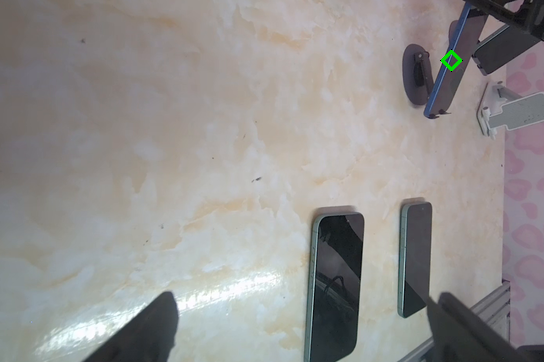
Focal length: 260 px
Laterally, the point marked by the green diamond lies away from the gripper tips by 19.4 centimetres to the right.
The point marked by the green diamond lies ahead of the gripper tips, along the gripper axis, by 29.0 centimetres.
